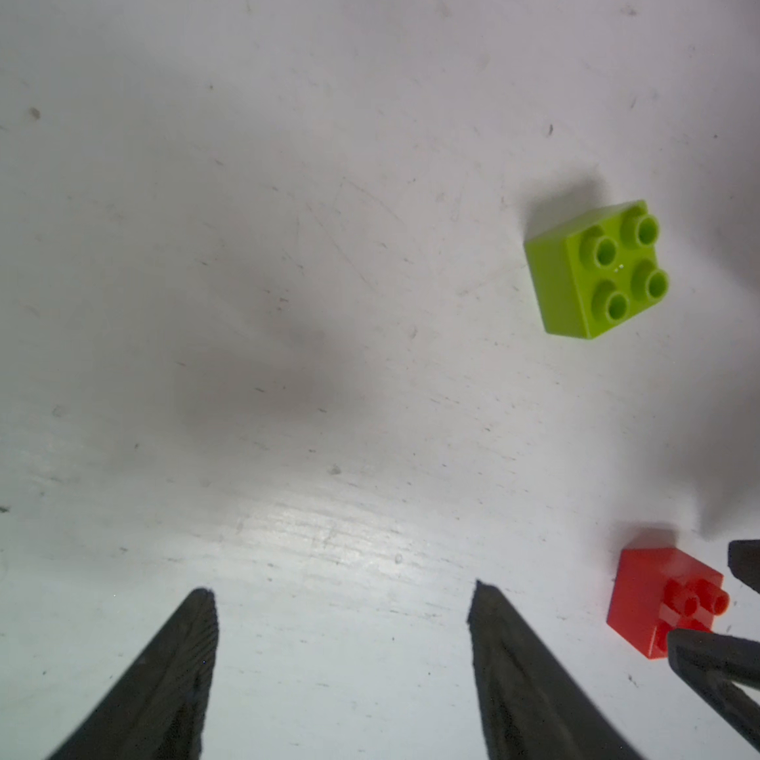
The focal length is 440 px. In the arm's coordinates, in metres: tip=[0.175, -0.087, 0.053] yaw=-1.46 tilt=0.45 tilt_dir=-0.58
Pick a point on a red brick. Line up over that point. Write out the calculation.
Red brick: pixel (661, 604)
Going straight down, the gripper lands at: (307, 513)
Offset right in the image ≈ 0.130 m
Offset up in the image ≈ -0.045 m
Image right, in the arm's axes = (cos(yaw), sin(yaw)) = (cos(-1.46), sin(-1.46)) = (0.111, -0.994)
Image up, in the arm's axes = (-sin(yaw), cos(yaw)) = (0.994, 0.111)
Move = offset right · image right + offset up · image up = 0.130 · (0.111, -0.994) + (-0.045) · (0.994, 0.111) = (-0.030, -0.134) m
Goal = tip + move = (0.175, -0.087) + (-0.030, -0.134) = (0.145, -0.221) m
Distance to move = √((-0.030)² + (-0.134)²) = 0.137 m
Already lined up (within 0.02 m)? 0.137 ≥ 0.02, so no
